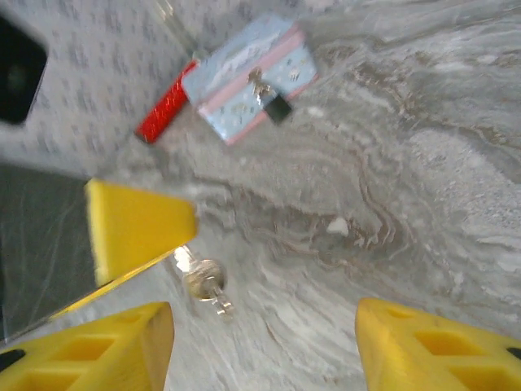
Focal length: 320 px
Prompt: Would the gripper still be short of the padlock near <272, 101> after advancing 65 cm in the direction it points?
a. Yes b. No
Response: b

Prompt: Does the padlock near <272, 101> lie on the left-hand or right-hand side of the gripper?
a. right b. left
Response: a

